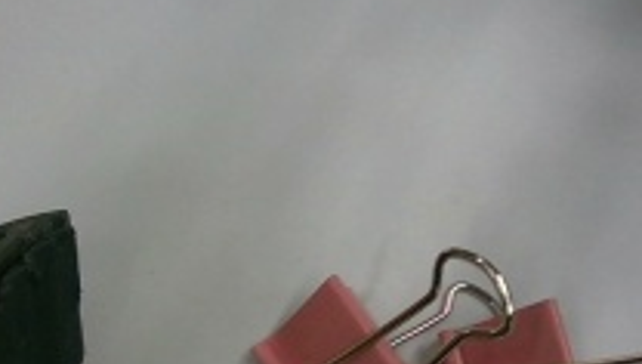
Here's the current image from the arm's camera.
Operator: How far from the spot at (510,140) is the spot at (337,97)?
A: 4.8 centimeters
B: 7.4 centimeters
Robot: A
Operator: Quick one: how much further out is the spot at (285,177) than the spot at (69,279)?
A: 2.2 centimeters
B: 17.4 centimeters
C: 8.7 centimeters
D: 4.3 centimeters
Robot: C
Operator: Which is further off, the spot at (106,362) or the spot at (304,23)?
A: the spot at (304,23)
B: the spot at (106,362)
Robot: A
Operator: Estimate the camera's range to the spot at (597,257).
A: 36.1 centimeters
B: 16.8 centimeters
Robot: B
Operator: How far is the spot at (337,97) from me, looking through this camera?
A: 40.8 centimeters
B: 89.1 centimeters
C: 8.5 centimeters
D: 18.7 centimeters
Robot: D
